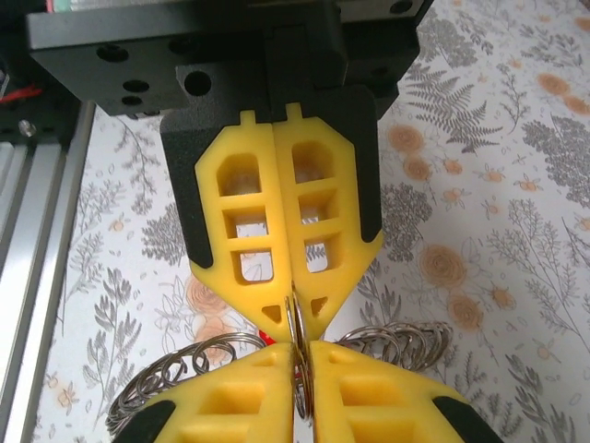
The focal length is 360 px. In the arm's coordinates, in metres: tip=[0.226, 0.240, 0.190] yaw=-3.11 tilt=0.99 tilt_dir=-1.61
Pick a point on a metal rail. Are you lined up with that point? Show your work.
Metal rail: at (37, 185)
Going straight down, the gripper lands at: (272, 409)
Gap right in the picture ≈ -0.215 m
Gap up in the picture ≈ 0.179 m
Picture right, in the arm's axes = (cos(yaw), sin(yaw)) = (cos(-3.11), sin(-3.11)) = (-1.000, -0.032)
Picture up, in the arm's axes = (-sin(yaw), cos(yaw)) = (0.032, -1.000)
Move = gap right · picture right + gap up · picture up = -0.215 · (-1.000, -0.032) + 0.179 · (0.032, -1.000) = (0.221, -0.172) m
New position = tip + move = (0.226, 0.240) + (0.221, -0.172) = (0.447, 0.068) m
Length of the move = √(0.221² + (-0.172)²) = 0.280 m
Lined up (within 0.02 m)? 0.280 ≥ 0.02, so no
